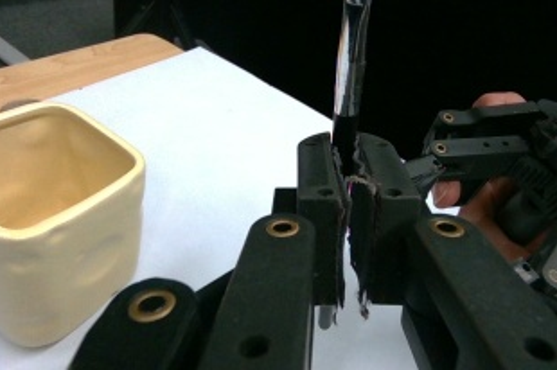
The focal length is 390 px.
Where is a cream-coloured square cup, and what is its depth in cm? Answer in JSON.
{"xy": [35, 176], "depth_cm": 24.7}
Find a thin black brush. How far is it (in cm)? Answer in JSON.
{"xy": [351, 51], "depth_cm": 9.1}
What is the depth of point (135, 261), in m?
0.262
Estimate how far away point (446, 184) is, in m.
0.203
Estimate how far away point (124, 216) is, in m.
0.217
